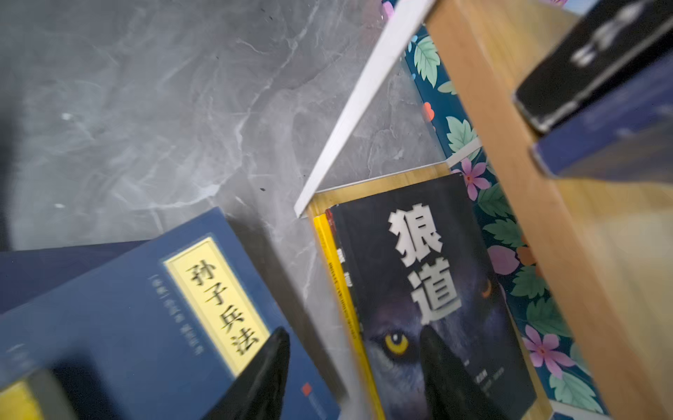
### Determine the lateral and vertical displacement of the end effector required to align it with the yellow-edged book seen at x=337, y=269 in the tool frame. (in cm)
left by 1.0 cm and down by 4.7 cm

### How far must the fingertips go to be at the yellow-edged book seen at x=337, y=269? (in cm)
approx 10.3 cm

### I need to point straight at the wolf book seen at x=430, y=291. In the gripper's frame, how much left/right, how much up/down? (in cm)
right by 7.1 cm and down by 7.2 cm

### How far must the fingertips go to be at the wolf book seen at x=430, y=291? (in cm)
approx 13.6 cm

